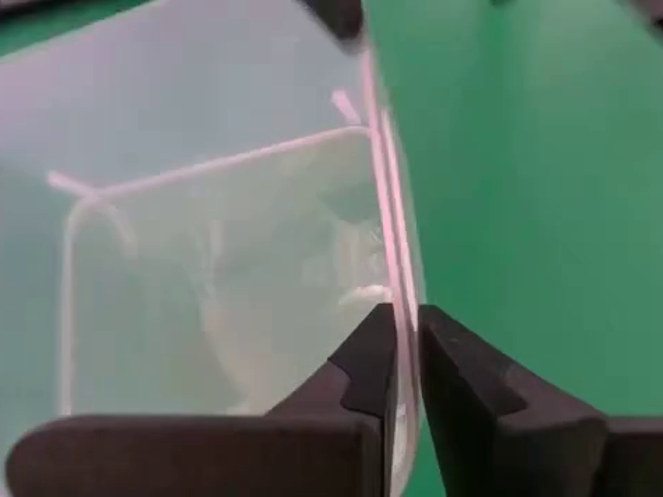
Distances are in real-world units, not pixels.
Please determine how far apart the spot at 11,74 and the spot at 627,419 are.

About 338mm

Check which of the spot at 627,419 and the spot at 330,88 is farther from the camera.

The spot at 330,88

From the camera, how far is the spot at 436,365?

About 83mm

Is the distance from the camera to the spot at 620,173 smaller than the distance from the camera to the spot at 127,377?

No

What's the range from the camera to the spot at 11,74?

About 274mm

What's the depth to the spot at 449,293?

About 222mm

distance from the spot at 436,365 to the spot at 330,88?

About 195mm

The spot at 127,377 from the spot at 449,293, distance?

About 155mm

